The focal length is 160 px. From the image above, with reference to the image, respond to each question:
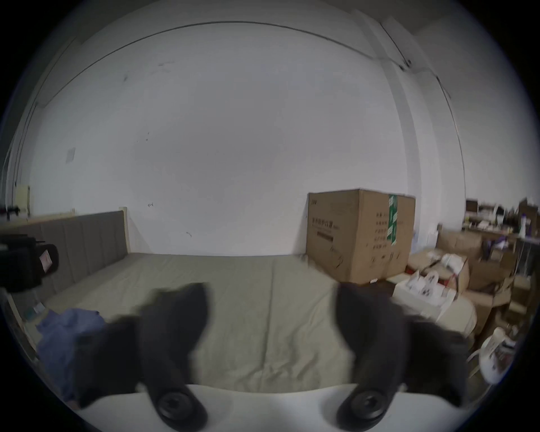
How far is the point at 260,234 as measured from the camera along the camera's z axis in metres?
1.211

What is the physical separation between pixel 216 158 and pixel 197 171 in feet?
0.585

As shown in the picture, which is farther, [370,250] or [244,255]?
[244,255]

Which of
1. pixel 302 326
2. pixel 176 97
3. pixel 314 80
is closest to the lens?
pixel 302 326

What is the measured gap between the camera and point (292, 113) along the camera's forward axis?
1154 millimetres

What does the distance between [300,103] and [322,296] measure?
4.729 feet

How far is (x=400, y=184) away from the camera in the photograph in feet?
4.780

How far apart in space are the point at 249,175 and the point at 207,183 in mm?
312

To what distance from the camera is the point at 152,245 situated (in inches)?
41.27

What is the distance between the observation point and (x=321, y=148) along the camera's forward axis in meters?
1.230

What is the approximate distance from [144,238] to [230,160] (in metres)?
0.940

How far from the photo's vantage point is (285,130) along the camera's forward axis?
1.162 m

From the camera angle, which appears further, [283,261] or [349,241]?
[283,261]

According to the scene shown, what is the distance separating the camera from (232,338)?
0.386 metres

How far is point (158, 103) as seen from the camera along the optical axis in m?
0.935

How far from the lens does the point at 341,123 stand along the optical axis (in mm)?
1235

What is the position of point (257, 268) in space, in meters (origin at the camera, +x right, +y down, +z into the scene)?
(-0.080, 0.326, 0.957)

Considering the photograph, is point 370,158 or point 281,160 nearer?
point 281,160

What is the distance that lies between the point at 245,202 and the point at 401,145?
6.541ft

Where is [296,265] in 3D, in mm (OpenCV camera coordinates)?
(172, 328, 1016)

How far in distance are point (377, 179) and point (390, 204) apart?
0.879 metres

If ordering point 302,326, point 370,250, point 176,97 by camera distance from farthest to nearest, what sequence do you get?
point 176,97
point 370,250
point 302,326

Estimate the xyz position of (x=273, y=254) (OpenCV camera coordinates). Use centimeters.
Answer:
(2.8, 30.0, 124.4)
